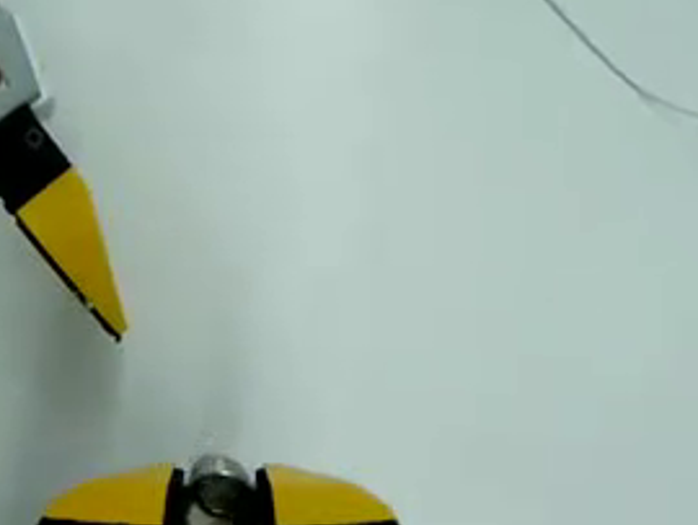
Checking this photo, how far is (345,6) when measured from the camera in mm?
266

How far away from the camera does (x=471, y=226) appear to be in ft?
0.779

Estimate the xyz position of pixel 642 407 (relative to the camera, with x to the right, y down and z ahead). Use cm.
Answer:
(14.6, 7.1, 23.3)

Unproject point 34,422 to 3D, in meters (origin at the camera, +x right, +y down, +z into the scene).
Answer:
(-0.107, 0.060, 0.163)

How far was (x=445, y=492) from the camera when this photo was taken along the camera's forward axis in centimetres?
19.6

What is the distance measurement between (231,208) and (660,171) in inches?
9.93

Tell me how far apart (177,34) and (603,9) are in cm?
29.8

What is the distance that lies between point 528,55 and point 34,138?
0.266 m

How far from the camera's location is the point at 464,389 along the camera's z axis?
0.695 feet

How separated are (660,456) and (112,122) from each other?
30.2 cm

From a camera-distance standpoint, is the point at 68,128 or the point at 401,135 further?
the point at 401,135

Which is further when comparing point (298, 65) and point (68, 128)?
point (298, 65)

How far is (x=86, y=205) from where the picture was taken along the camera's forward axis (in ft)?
0.439

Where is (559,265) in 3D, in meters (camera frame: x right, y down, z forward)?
(0.100, 0.003, 0.244)

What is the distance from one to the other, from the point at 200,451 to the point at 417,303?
0.100 meters

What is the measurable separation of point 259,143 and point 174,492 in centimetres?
16.0

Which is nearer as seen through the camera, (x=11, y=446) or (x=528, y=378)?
(x=11, y=446)

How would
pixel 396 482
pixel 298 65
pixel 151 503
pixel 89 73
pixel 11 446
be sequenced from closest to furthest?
pixel 151 503 → pixel 11 446 → pixel 396 482 → pixel 89 73 → pixel 298 65

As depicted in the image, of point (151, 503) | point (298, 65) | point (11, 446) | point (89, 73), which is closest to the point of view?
point (151, 503)

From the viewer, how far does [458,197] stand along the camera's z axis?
0.241m

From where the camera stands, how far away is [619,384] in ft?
0.765

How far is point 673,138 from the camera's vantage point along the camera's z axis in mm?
305

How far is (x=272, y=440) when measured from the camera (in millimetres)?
186
